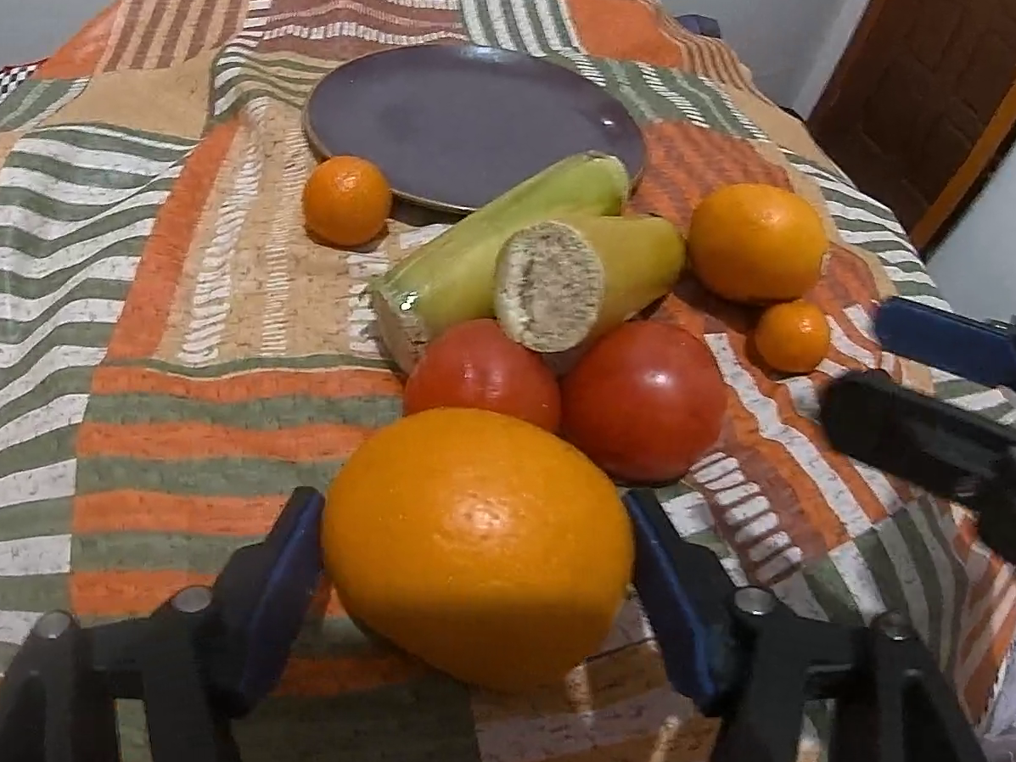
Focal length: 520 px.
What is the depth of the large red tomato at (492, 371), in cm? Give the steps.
Physical size ≈ 3.7 cm
Endpoints: (418, 362), (555, 380)
Size in pixels = √((555 - 418)² + (380 - 362)²) = 138 px
Depth = focal length × physical size / size in pixels = 520 × 3.7 / 138 = 13.9 cm
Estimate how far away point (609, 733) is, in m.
0.10
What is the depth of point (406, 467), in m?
0.09
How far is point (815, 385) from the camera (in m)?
0.18
